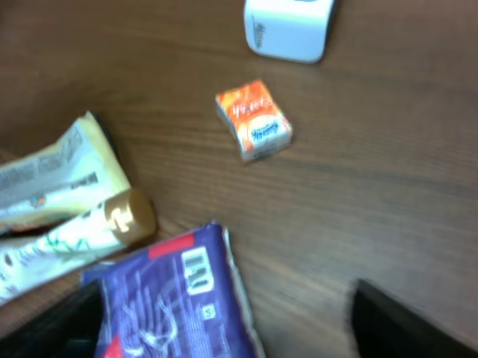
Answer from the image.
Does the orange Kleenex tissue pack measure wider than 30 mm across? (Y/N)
Y
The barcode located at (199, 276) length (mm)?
Approx. 33 mm
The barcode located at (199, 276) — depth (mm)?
Approx. 238 mm
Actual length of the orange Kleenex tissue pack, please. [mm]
Approx. 77 mm
